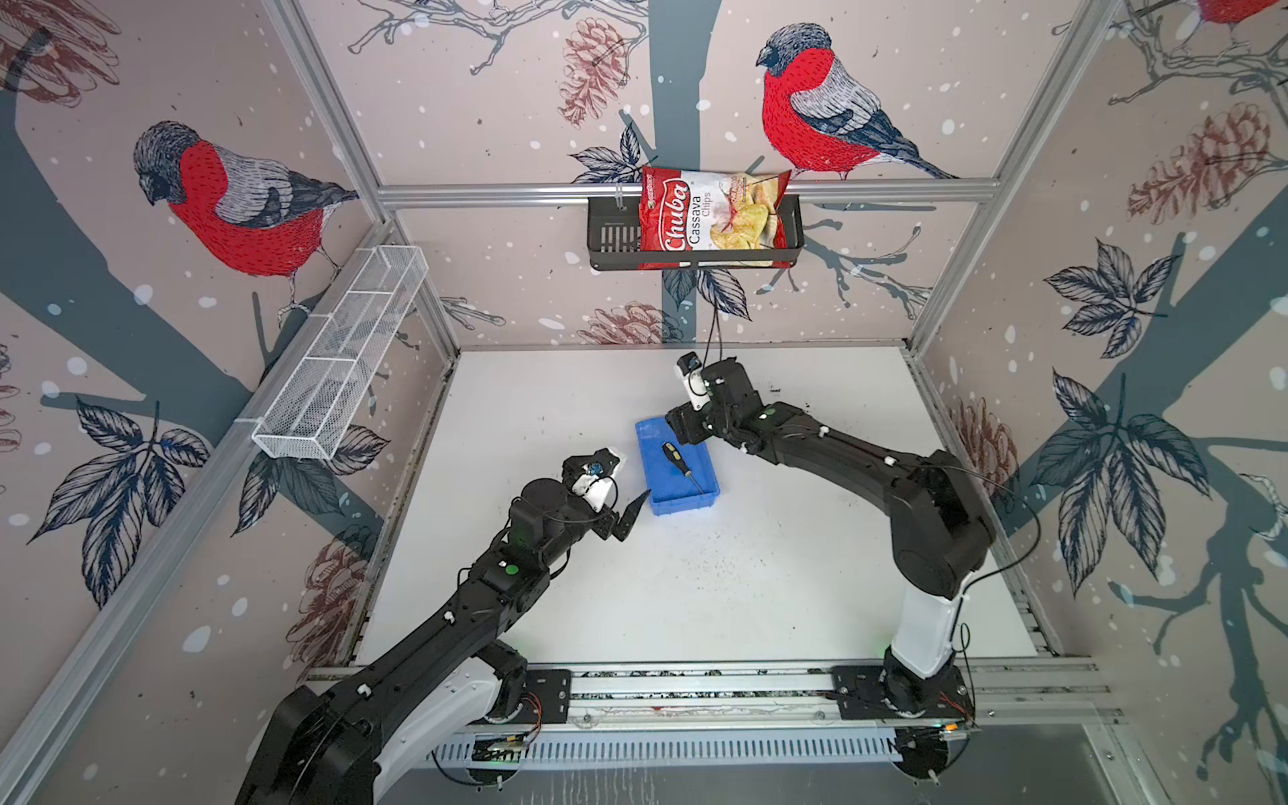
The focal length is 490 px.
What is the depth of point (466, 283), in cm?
113.0
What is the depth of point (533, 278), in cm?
112.4
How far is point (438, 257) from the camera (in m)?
1.077
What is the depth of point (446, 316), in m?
1.200
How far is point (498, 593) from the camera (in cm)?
57.3
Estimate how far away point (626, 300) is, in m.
1.184
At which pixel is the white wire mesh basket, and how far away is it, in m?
(314, 409), 0.717 m
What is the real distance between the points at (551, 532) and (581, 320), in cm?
70.1
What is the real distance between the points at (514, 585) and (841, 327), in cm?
98.8
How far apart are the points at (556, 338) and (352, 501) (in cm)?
58.0
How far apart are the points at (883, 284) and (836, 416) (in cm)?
33.9
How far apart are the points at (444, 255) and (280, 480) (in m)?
0.558
